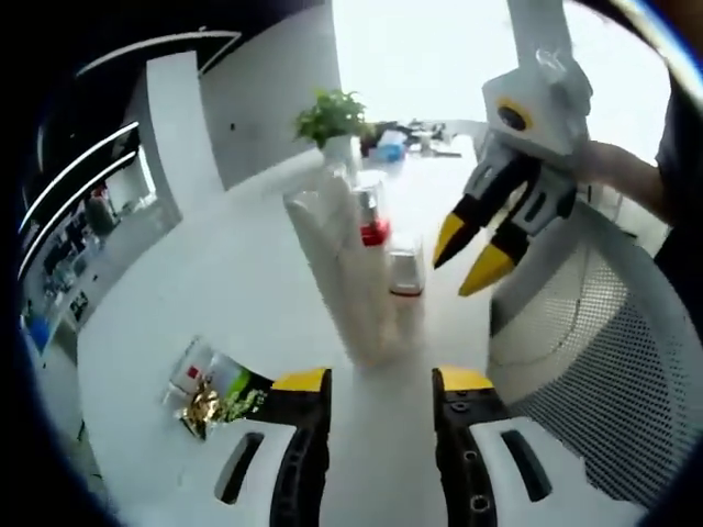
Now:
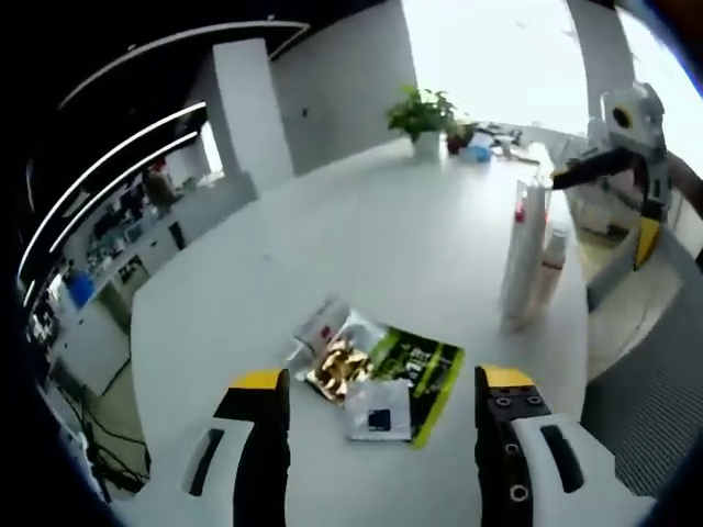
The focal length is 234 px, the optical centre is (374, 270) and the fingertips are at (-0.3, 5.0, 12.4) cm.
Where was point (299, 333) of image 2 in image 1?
[171, 374]
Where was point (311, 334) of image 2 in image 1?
[179, 376]
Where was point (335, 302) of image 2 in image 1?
[200, 341]
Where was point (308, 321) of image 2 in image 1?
[178, 362]
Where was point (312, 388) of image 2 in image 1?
[185, 426]
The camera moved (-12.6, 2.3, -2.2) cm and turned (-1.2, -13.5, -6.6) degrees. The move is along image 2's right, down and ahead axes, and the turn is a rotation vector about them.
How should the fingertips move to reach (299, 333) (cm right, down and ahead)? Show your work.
In image 1: (171, 374)
Lens distortion: too large to triangulate
Estimated depth ≈ 26.7 cm
Right of the camera ≈ -9.2 cm
Down from the camera ≈ 7.6 cm
From the fingertips = (right, down, depth) - fingertips = (-9.2, 7.6, 26.7) - (-0.3, 5.0, 12.4) = (-8.9, 2.6, 14.3) cm
If I closed now, would that point be between the fingertips? no
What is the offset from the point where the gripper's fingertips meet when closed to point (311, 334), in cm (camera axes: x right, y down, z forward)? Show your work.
In image 1: (179, 376)
Lens distortion: too large to triangulate
Estimated depth ≈ 26.1 cm
Right of the camera ≈ -7.5 cm
Down from the camera ≈ 7.6 cm
From the fingertips = (right, down, depth) - fingertips = (-7.5, 7.6, 26.1) - (-0.3, 5.0, 12.4) = (-7.2, 2.6, 13.7) cm
If I closed now, would that point be between the fingertips? no
